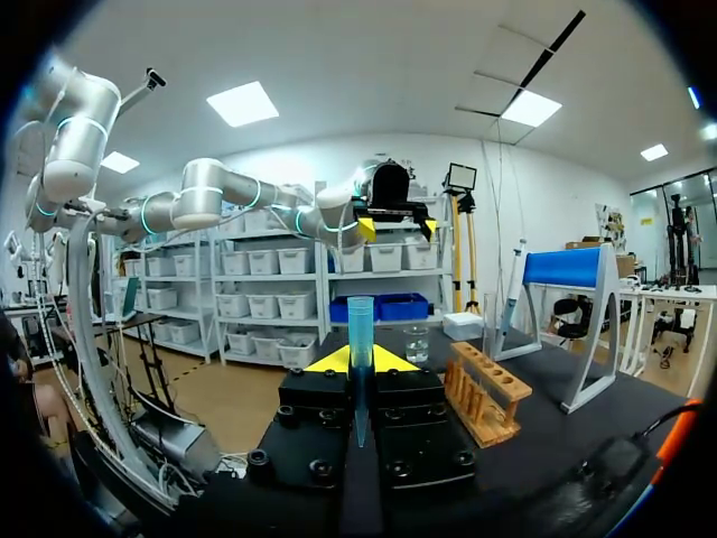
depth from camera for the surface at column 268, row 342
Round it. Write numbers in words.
Two hundred one centimetres
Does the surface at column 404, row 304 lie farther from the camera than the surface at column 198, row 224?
Yes
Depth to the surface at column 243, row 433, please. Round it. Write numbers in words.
One hundred five centimetres
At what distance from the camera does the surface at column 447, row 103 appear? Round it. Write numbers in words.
One hundred ninety-five centimetres
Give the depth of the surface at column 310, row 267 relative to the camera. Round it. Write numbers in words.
Two hundred twenty-two centimetres
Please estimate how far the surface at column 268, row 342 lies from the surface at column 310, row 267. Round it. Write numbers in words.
Eighty-four centimetres
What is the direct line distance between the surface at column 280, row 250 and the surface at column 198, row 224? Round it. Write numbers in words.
One hundred sixty-four centimetres
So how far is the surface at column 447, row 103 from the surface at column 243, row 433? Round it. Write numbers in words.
Three hundred twenty-nine centimetres
